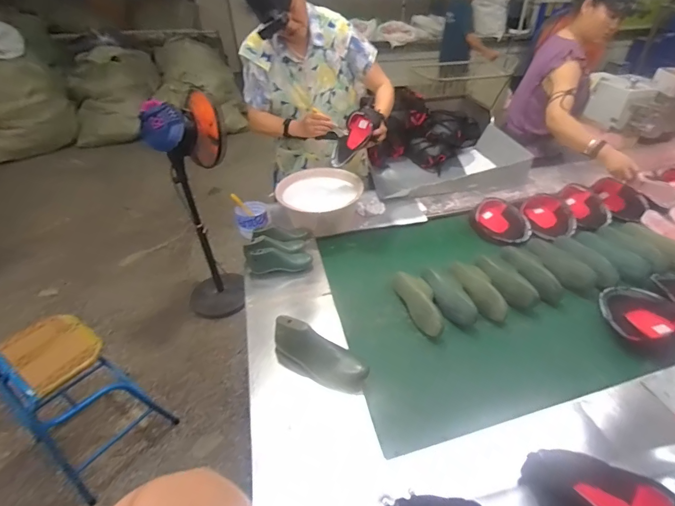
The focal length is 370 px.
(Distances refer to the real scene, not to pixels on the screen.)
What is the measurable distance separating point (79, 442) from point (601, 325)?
6.277 ft

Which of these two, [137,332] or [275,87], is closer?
[275,87]

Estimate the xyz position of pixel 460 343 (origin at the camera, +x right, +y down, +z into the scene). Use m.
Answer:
(0.327, 0.240, 0.953)

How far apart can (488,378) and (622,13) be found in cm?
155.0

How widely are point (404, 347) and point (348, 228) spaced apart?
0.556 meters

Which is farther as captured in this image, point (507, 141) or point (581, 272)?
point (507, 141)

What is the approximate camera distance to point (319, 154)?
4.864ft

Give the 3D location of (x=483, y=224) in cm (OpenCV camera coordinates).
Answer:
(53.9, -10.7, 130.7)

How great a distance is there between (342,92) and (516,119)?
91.2cm

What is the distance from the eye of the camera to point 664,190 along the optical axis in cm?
117.3

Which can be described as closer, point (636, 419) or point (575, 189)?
point (636, 419)

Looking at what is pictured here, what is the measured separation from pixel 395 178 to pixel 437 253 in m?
0.408

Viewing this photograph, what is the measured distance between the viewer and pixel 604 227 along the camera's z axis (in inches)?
49.48

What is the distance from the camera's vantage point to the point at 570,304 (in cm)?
101.8

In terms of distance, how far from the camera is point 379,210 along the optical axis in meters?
1.424

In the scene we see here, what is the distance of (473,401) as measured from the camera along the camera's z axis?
799 millimetres

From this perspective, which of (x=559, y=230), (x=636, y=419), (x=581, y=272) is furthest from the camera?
(x=559, y=230)

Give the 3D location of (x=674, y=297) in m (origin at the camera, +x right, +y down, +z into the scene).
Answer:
(0.952, 0.125, 0.955)

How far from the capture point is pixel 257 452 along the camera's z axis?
0.778m

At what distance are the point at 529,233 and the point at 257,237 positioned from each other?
3.086 ft

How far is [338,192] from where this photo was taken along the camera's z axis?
1.401 m

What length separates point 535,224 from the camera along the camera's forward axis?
51.77 inches

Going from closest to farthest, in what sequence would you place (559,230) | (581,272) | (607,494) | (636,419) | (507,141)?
(607,494) → (636,419) → (581,272) → (559,230) → (507,141)
